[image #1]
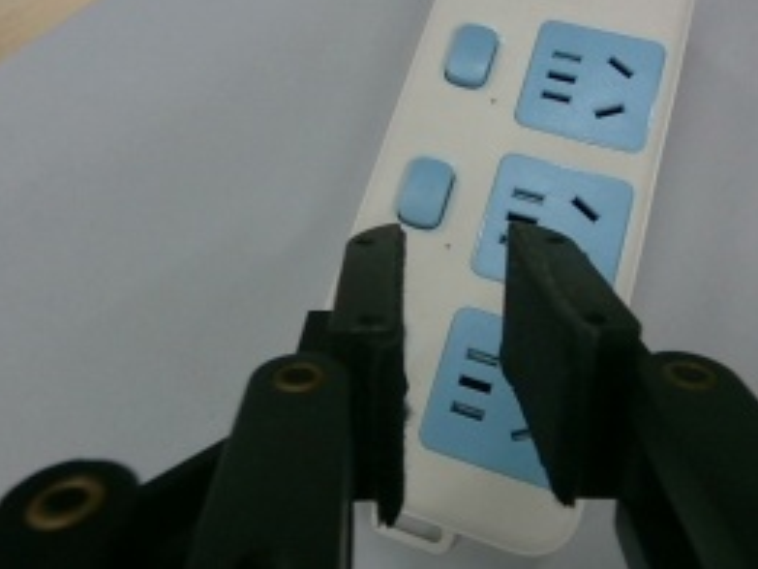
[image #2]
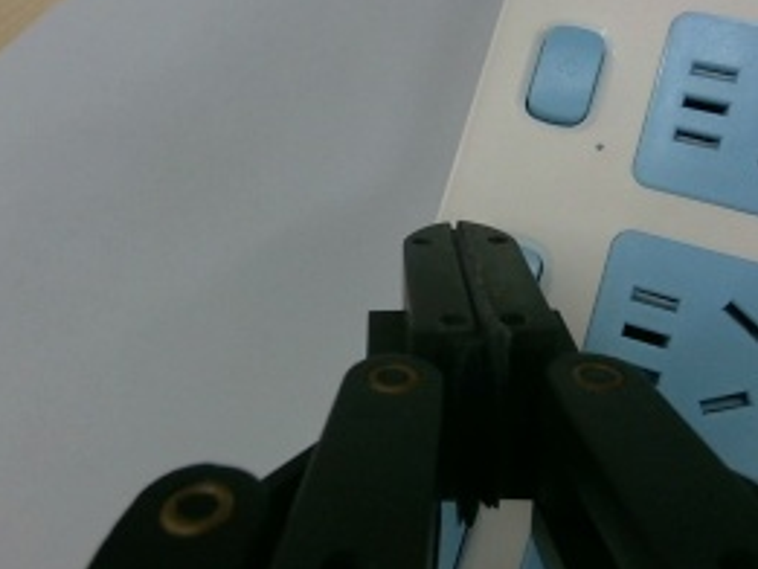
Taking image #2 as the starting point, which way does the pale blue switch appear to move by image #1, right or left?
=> left
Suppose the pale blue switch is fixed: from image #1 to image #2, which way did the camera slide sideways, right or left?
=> left
